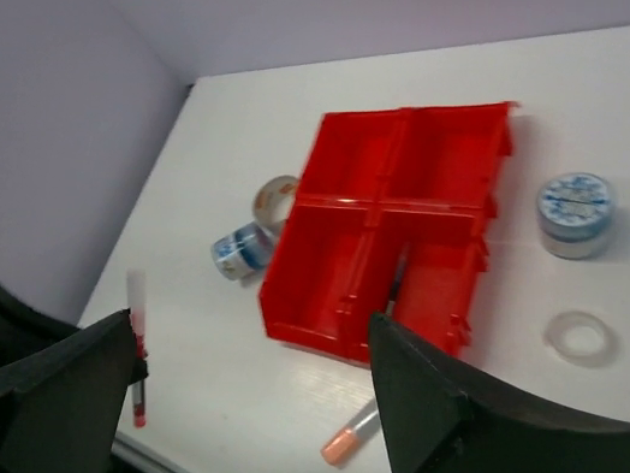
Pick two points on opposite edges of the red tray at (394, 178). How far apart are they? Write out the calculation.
Actual size ≈ 31.9 cm
Edges: (354, 360), (412, 109)
Size in pixels = √((412 − 354)² + (360 − 109)²) = 258 px
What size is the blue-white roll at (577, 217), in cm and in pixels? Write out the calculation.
Actual size ≈ 8.7 cm
Edges: (577, 173), (577, 258)
Size in pixels = 258 − 173 = 85 px
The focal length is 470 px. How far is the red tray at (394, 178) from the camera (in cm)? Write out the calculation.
Distance = focal length × actual size ÷ size in pixels = 470 × 31.9 ÷ 258 = 58.1 cm
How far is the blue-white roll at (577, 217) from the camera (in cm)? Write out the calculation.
Distance = focal length × actual size ÷ size in pixels = 470 × 8.7 ÷ 85 = 48.1 cm
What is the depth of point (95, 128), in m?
0.91
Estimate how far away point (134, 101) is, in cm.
96.5
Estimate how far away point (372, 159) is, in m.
0.68
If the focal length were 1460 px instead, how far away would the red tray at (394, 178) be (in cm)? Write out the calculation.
Distance = focal length × actual size ÷ size in pixels = 1460 × 31.9 ÷ 258 = 180.5 cm
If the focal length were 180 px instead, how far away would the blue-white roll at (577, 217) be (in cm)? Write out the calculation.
Distance = focal length × actual size ÷ size in pixels = 180 × 8.7 ÷ 85 = 18.4 cm
